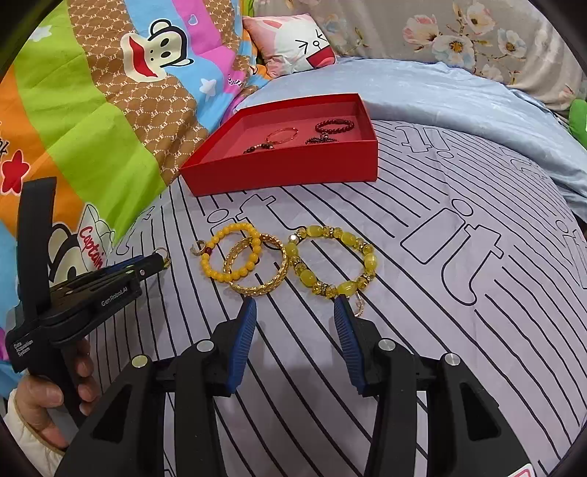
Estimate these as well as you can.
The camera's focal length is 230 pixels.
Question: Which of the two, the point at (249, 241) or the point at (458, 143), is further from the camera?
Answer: The point at (458, 143)

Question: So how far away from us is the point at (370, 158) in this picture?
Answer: 21.1 centimetres

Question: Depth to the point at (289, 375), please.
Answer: 12.9 centimetres

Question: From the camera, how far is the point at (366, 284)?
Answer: 15.8 centimetres

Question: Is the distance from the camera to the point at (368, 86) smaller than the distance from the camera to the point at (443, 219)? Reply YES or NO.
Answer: NO

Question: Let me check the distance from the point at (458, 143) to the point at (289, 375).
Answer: 38.8 centimetres

